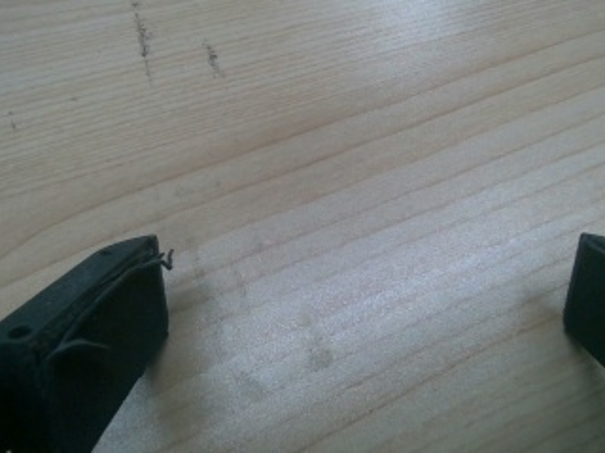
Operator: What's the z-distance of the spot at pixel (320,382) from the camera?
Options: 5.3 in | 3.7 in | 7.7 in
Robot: 3.7 in
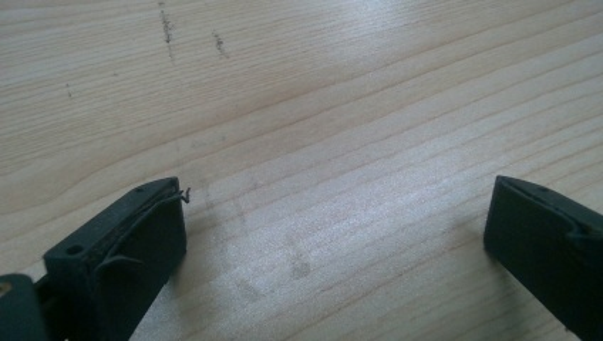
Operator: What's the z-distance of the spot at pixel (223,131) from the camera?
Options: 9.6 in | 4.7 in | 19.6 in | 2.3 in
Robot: 4.7 in
